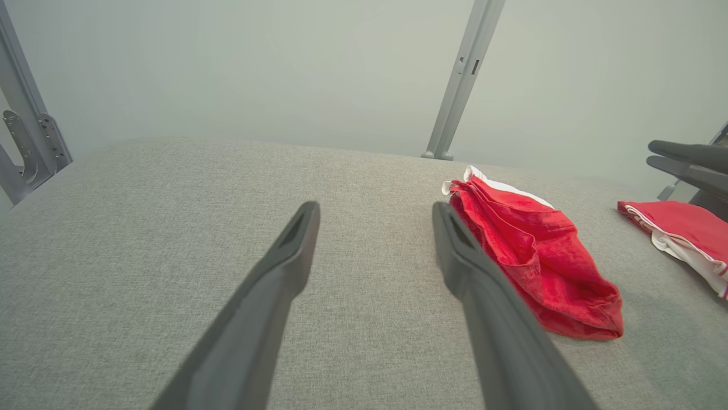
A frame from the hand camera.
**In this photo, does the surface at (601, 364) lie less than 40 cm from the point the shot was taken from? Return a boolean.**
True

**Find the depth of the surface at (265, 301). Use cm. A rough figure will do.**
Close to 7 cm.

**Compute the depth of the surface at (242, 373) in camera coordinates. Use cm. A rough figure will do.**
The depth is 6 cm.

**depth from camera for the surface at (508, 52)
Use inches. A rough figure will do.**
Looks like 27 in.

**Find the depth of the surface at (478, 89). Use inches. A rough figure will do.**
That's 29 in.

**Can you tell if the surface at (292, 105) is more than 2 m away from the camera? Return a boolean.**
False

